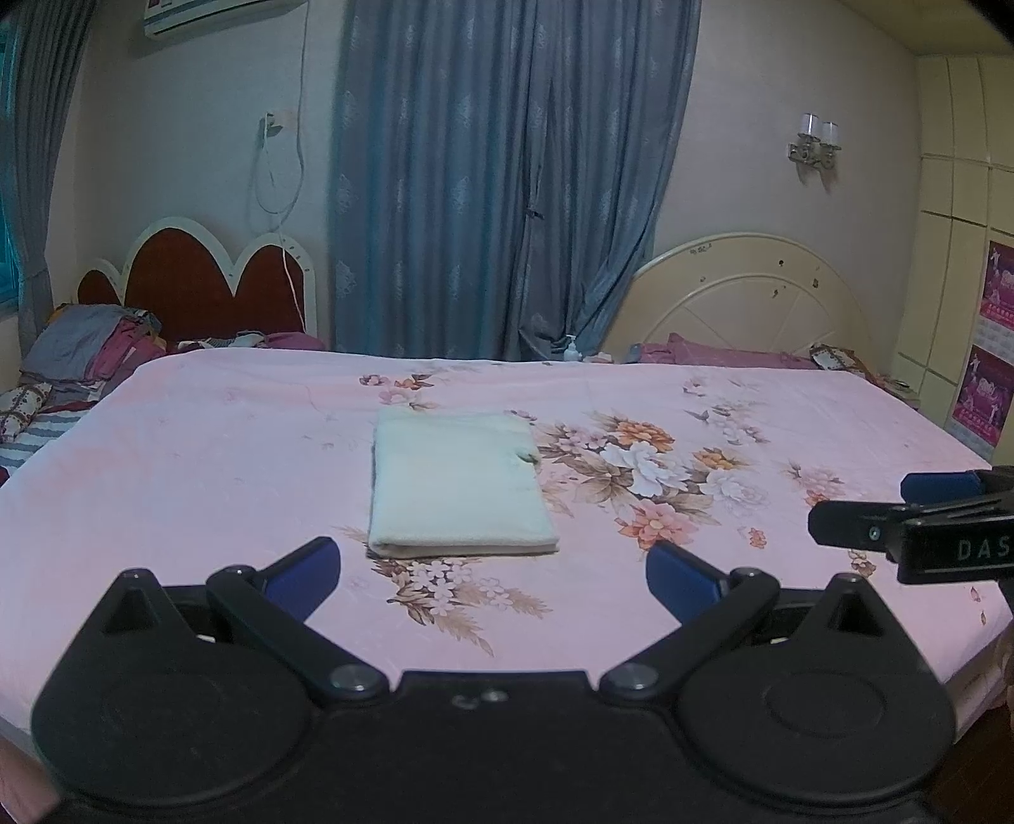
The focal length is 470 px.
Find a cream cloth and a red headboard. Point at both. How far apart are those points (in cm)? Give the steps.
Cream cloth: pixel (460, 485), depth ≈ 49.8 cm
Red headboard: pixel (191, 279), depth ≈ 168.6 cm
Gap across the image ≈ 149.9 cm
Depth gap = 168.6 - 49.8 = 118.8 cm
Distance = √(gap across the image² + depth gap²) = √(149.9² + 118.8²) = 191.3 cm
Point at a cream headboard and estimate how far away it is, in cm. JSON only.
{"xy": [755, 298], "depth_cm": 196.9}
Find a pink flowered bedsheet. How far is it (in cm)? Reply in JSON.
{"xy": [191, 457], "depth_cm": 52.0}
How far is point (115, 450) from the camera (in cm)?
49.4
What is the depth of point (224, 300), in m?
1.742
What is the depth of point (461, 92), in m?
1.492
